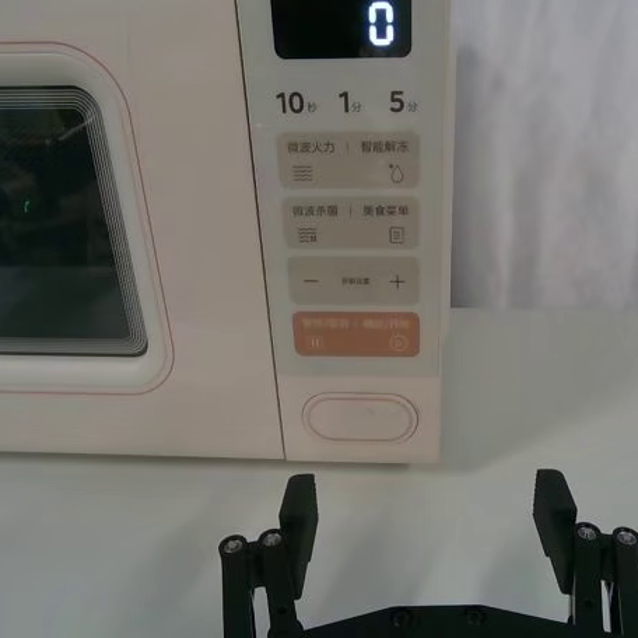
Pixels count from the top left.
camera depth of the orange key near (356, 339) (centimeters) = 26
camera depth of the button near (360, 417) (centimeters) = 28
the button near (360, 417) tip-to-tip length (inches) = 2
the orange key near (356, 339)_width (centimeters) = 2
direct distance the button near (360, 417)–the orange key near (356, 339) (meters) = 0.04
